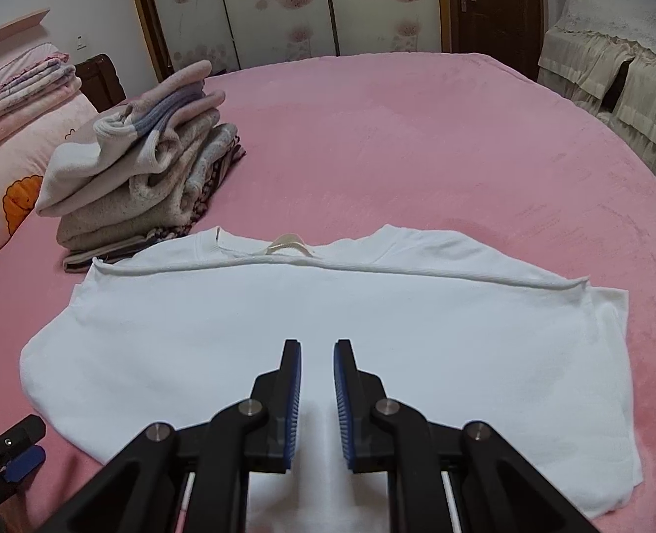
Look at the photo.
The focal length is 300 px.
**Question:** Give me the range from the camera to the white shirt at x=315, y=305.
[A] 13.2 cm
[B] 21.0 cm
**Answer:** [B]

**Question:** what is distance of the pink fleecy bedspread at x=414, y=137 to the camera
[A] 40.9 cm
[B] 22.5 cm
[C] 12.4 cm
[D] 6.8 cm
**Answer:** [A]

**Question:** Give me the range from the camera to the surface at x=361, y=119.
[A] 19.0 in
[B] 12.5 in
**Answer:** [A]

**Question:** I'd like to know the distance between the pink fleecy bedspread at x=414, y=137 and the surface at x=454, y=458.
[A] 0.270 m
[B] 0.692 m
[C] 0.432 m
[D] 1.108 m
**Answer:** [C]

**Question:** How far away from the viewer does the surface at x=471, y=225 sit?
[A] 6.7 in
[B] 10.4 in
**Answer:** [B]

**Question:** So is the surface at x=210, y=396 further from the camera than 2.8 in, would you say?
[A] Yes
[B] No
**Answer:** [A]

